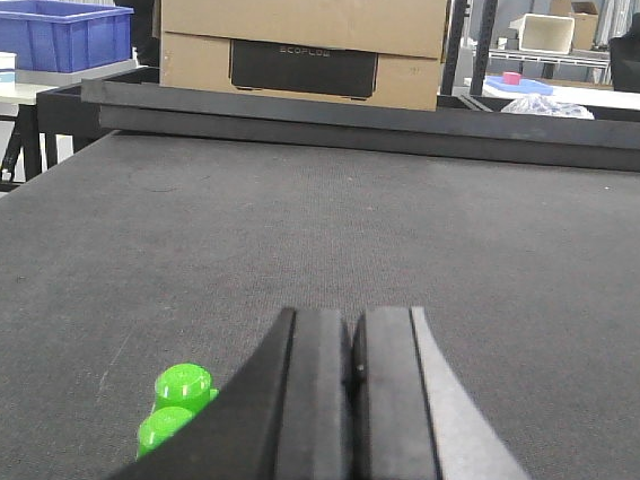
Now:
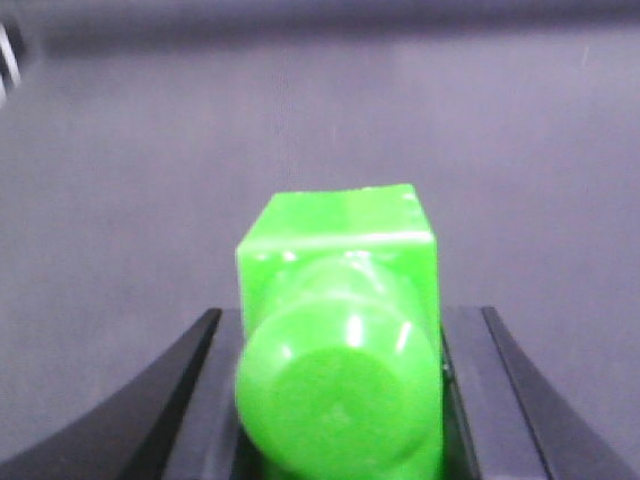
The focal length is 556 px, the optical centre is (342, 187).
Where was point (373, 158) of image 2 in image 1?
[404, 228]
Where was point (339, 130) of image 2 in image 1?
[374, 207]
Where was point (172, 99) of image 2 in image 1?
[224, 172]
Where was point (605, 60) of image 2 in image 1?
[627, 193]
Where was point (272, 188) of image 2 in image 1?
[310, 235]
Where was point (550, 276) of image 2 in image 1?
[576, 326]
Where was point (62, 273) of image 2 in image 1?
[105, 267]
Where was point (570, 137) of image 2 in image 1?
[595, 237]
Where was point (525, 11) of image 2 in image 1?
[550, 150]
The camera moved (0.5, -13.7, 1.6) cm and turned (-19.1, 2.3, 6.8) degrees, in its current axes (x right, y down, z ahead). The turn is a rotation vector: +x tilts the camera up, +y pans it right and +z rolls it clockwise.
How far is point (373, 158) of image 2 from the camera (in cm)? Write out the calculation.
In image 1: (404, 228)
Lens distortion: small
Without the rotation = (404, 228) rotated by (19.1, -2.3, -6.8) degrees = (376, 33)
Shift in y = 33 - 158 = -125 px
Pixels from centre = 33 - 187 = -154 px
Depth = (focal length * move down - pixels from centre * move ahead) / shift = (556 * (-13.7) - (-154) * 1.6) / (-125) = (-7617.2 - (-246.4)) / (-125) = -7370.8 / (-125) = 59.0 cm
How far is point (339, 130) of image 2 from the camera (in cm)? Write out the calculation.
In image 1: (374, 207)
Lens distortion: small
Without the rotation = (374, 207) rotated by (19.1, -2.3, -6.8) degrees = (343, 14)
Shift in y = 14 - 130 = -116 px
Pixels from centre = 14 - 187 = -173 px
Depth = (focal length * move down - pixels from centre * move ahead) / shift = (556 * (-13.7) - (-173) * 1.6) / (-116) = (-7617.2 - (-276.8)) / (-116) = -7340.4 / (-116) = 63.3 cm
